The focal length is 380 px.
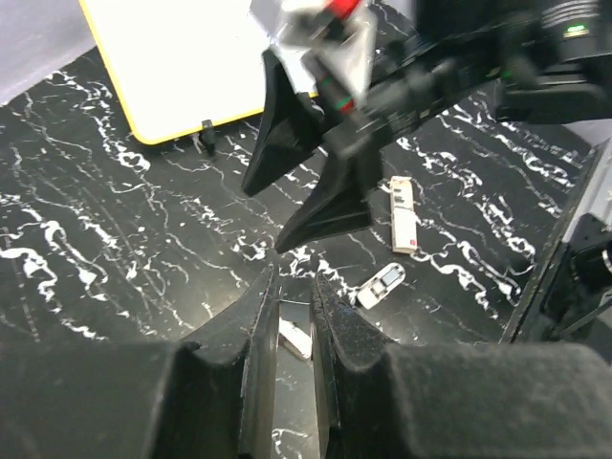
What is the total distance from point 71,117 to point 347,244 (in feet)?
1.330

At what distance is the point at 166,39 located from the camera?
17.98 inches

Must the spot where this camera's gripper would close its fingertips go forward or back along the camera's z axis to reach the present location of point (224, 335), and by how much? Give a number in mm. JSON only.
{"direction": "back", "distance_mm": 67}

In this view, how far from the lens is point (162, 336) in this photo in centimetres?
41.7

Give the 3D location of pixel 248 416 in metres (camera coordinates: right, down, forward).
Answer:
(-0.008, 0.029, 0.059)

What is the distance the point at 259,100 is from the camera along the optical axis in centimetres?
51.8

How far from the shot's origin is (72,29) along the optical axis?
51.1 cm

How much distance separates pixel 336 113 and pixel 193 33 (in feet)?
1.102

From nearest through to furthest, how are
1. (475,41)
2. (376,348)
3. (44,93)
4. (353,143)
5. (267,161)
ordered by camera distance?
(376,348)
(353,143)
(475,41)
(267,161)
(44,93)

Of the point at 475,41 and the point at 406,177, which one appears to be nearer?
the point at 475,41

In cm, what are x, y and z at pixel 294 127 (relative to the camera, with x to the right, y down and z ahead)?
(-0.4, -8.2, 29.6)

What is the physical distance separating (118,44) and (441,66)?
0.379m

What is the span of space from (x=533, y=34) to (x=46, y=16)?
0.558 meters

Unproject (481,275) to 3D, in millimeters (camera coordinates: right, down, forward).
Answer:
(252, 61, 515)

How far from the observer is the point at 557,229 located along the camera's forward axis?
564 mm

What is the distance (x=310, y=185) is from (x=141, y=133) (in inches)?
8.93

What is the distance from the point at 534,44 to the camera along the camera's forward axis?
0.222 meters

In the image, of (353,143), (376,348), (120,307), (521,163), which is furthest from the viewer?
(521,163)

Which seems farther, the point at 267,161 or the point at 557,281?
the point at 557,281

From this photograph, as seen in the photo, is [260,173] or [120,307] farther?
[120,307]

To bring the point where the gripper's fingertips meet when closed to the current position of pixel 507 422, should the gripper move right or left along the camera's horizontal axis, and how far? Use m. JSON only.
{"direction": "right", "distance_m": 0.018}

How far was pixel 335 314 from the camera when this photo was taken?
9.7 cm

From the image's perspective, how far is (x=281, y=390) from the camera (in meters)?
0.419

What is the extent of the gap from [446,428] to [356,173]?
209 millimetres

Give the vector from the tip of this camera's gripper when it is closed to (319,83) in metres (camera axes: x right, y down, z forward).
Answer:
(0.015, -0.110, 0.080)

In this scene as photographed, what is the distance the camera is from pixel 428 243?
20.44 inches

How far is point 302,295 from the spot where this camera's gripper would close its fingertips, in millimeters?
318
